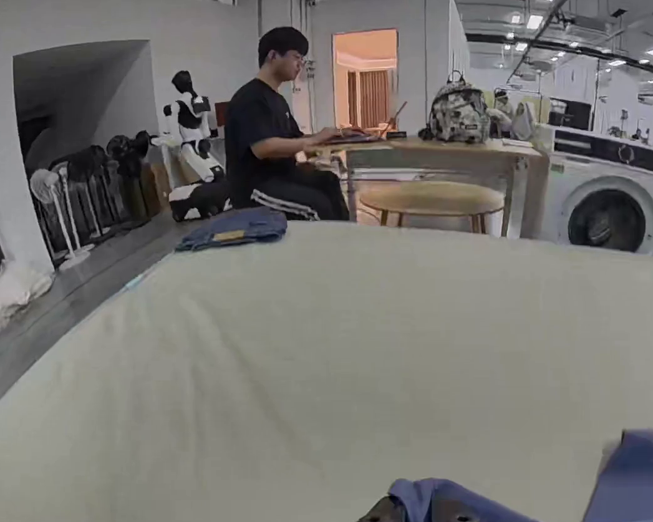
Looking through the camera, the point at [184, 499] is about 11.0 in away.
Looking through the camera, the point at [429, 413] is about 13.5 in away.
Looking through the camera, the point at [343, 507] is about 10.1 in away.
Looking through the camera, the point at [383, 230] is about 35.6 in away.
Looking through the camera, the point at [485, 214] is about 58.5 in away.
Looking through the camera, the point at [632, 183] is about 39.7 in away.
